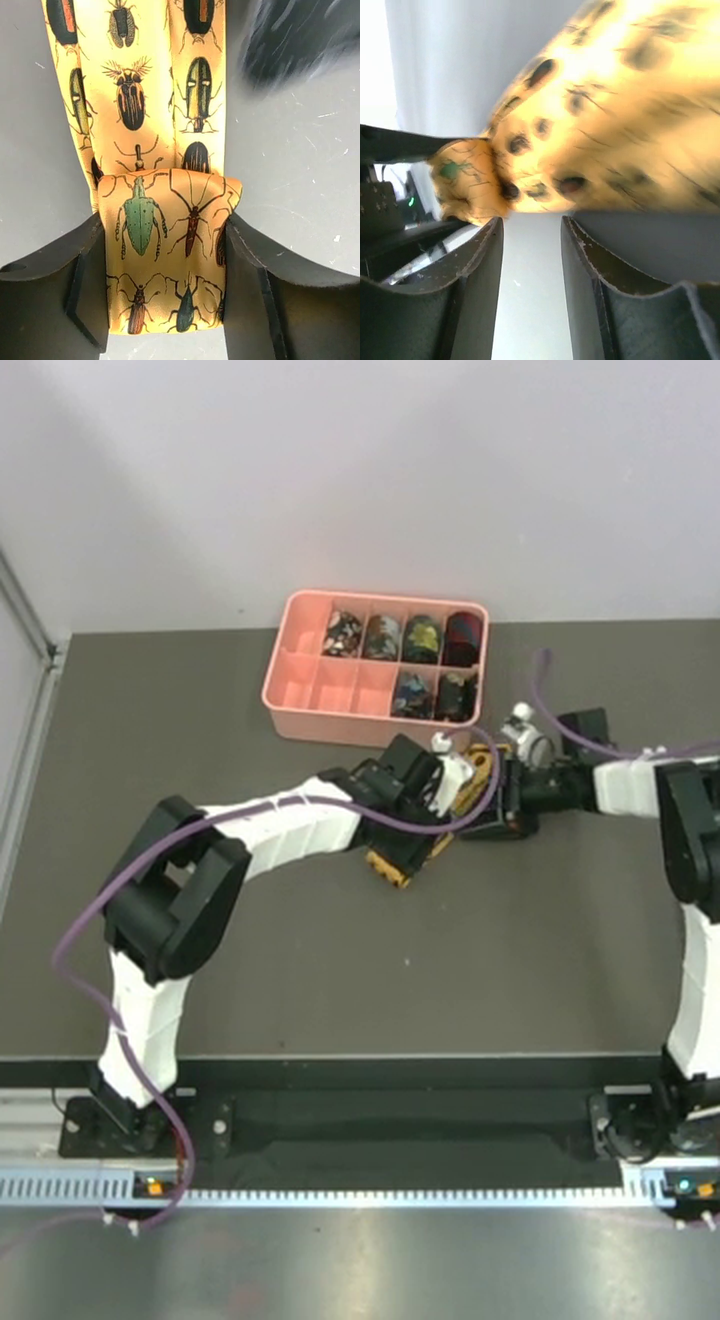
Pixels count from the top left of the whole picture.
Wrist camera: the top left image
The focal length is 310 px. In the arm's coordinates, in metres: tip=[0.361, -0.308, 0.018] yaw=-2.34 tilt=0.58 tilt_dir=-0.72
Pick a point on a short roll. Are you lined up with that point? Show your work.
Short roll: at (164, 240)
Going straight down, the gripper lands at: (166, 208)
Gap right in the picture ≈ 0.001 m
Gap up in the picture ≈ 0.000 m
Picture right, in the arm's axes = (cos(yaw), sin(yaw)) = (cos(-2.34), sin(-2.34)) = (-0.696, -0.718)
Picture up, in the arm's axes = (-sin(yaw), cos(yaw)) = (0.718, -0.696)
Move = gap right × picture right + gap up × picture up = 0.001 × (-0.696, -0.718) + 0.000 × (0.718, -0.696) = (-0.001, -0.001) m
New position = tip + move = (0.361, -0.308) + (-0.001, -0.001) = (0.360, -0.309) m
Length of the move = √((-0.001)² + (-0.001)²) = 0.001 m
Lined up (within 0.02 m)? 0.001 < 0.02, so yes
